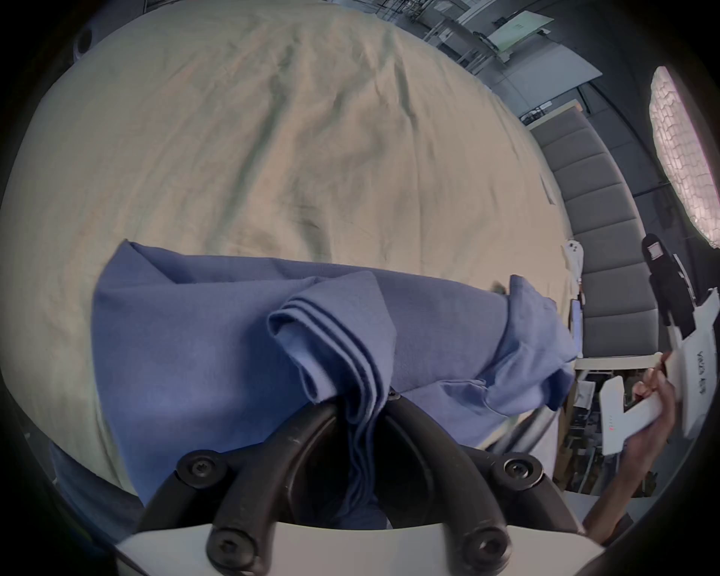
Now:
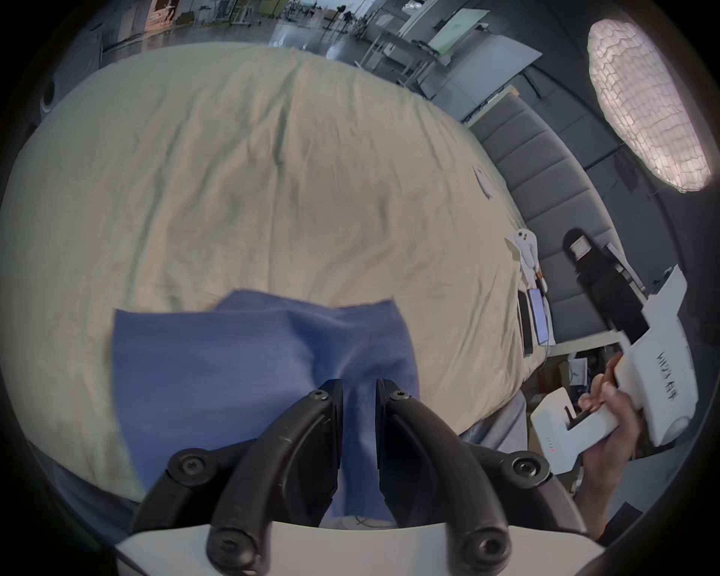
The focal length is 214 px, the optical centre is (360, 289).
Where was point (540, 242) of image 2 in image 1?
[586, 257]
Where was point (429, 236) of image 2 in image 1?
[521, 227]
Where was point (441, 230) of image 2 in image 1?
[527, 224]
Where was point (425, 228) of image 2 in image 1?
[518, 219]
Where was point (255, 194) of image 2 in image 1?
[396, 136]
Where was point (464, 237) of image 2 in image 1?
[539, 235]
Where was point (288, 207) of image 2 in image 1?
[428, 161]
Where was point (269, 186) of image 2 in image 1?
[407, 134]
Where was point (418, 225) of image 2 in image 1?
[514, 214]
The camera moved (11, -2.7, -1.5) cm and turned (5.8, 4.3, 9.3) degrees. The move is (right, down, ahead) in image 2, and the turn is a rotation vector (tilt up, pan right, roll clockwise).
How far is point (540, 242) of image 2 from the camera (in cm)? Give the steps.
Match in image 1: (586, 257)
Lens distortion: too large to triangulate
Depth by eye ≈ 60.2 cm
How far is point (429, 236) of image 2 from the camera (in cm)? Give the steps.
Match in image 1: (521, 227)
Lens distortion: too large to triangulate
Depth by eye ≈ 31.1 cm
